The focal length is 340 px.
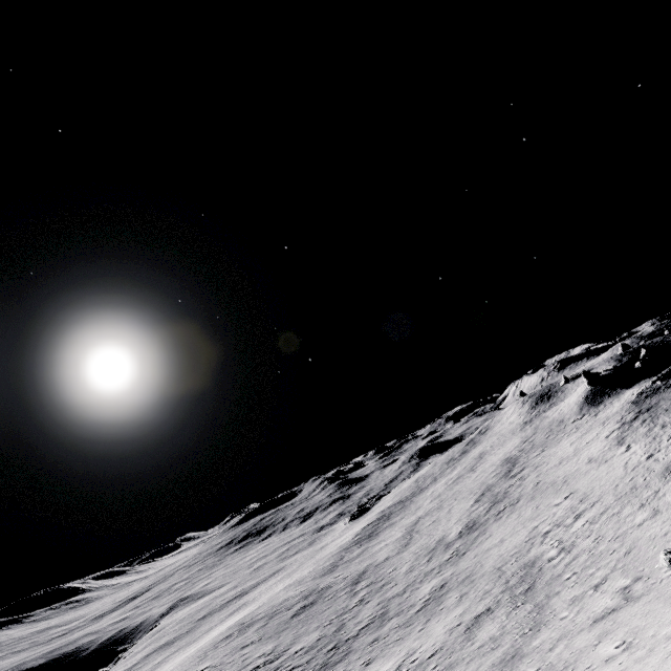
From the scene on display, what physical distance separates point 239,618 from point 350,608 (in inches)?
1241

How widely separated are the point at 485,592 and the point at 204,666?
32493mm

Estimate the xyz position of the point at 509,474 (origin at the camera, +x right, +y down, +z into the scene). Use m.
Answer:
(25.70, 20.57, 49.69)

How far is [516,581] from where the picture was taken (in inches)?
945

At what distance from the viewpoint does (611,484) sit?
28344 mm

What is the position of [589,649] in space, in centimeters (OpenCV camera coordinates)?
(1043, 1288, 1377)

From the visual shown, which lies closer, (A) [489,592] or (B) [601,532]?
(B) [601,532]

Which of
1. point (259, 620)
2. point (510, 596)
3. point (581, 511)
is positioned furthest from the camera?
point (259, 620)

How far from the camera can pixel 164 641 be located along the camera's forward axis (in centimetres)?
7356

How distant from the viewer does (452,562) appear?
33.1 m

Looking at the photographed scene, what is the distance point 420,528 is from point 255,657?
27481 mm

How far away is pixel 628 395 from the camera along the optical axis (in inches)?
1994

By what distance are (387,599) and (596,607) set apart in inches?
870

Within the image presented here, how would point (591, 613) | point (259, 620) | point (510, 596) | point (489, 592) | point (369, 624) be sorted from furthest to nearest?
point (259, 620) → point (369, 624) → point (489, 592) → point (510, 596) → point (591, 613)

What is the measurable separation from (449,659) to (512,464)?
133 feet

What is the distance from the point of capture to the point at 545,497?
1352 inches

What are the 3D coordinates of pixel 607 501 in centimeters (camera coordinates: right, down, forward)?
(2131, 1302, 2628)

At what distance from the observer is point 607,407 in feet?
171

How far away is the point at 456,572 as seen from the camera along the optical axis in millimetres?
30562

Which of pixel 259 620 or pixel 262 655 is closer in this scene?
pixel 262 655

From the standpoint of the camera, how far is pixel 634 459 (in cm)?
2989

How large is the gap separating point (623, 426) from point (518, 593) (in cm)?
2929

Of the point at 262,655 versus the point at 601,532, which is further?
the point at 262,655
